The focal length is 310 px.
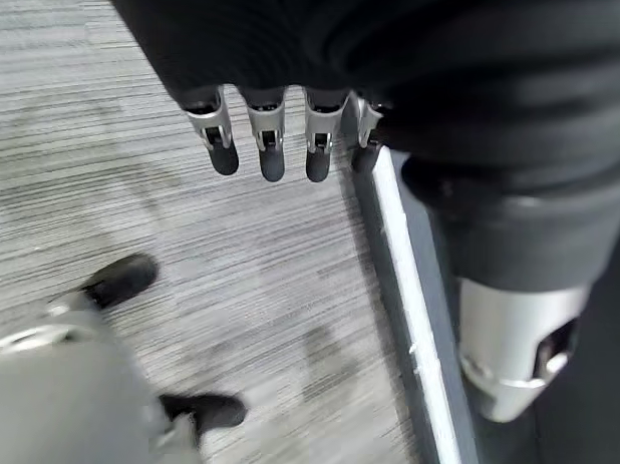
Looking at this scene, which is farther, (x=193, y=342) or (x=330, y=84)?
(x=193, y=342)

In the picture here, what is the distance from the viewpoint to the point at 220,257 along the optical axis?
1.997 feet

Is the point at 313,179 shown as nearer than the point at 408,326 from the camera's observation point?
Yes

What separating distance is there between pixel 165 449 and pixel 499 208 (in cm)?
36.7

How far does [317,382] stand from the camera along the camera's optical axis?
68.2 centimetres

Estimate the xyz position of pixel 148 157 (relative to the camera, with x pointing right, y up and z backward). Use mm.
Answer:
(-283, 130, -570)

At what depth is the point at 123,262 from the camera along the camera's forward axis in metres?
0.540

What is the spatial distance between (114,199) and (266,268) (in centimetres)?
29.0

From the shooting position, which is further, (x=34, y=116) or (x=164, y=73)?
(x=34, y=116)

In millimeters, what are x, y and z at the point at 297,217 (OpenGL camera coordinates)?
(-27, 29, -673)

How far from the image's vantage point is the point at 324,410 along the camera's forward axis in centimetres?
68.7

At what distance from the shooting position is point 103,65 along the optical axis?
1.810 ft

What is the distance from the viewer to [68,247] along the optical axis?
1.705 feet

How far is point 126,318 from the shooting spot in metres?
0.546

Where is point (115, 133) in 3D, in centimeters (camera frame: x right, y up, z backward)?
(-32.9, 16.6, -55.3)

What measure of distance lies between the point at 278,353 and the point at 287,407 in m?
0.120

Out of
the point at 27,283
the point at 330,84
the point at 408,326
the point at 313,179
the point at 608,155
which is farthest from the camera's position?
the point at 408,326

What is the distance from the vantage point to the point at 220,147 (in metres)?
0.164

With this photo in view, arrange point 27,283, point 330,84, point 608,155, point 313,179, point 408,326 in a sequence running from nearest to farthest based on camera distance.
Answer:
1. point 608,155
2. point 330,84
3. point 313,179
4. point 27,283
5. point 408,326

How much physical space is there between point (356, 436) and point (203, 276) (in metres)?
0.521

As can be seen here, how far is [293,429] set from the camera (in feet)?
2.156

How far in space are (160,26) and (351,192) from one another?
0.670 meters

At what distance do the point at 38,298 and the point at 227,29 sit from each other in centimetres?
61.5
